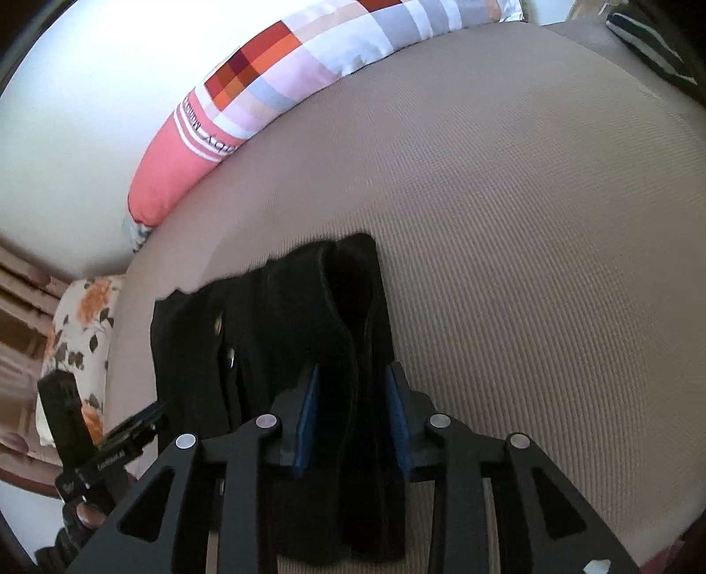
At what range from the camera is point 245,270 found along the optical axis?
0.822ft

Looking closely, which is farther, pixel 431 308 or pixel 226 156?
pixel 226 156

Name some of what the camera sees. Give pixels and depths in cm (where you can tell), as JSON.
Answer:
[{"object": "flowered cushion", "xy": [79, 345]}, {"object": "black pants", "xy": [282, 326], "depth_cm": 13.4}]

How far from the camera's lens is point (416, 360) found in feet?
0.452

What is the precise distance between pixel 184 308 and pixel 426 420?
20.9cm

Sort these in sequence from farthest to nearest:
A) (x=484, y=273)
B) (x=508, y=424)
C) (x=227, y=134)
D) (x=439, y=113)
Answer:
(x=227, y=134) > (x=439, y=113) > (x=484, y=273) > (x=508, y=424)

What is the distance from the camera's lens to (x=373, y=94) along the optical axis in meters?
0.259

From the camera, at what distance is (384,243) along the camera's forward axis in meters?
0.176

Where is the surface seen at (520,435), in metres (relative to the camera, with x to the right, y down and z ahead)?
(0.053, 0.043, 0.067)

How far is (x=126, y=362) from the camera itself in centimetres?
40.0

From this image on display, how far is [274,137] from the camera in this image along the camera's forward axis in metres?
0.346

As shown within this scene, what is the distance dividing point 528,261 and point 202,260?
1.144 ft

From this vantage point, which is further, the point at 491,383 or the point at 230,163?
the point at 230,163

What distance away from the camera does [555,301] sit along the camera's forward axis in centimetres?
10.9

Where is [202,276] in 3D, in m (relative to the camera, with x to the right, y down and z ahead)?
(-0.183, -0.029, 0.298)

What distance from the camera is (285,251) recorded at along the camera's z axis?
227 mm

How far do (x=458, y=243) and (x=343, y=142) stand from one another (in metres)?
0.177

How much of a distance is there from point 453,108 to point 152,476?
11.89 inches
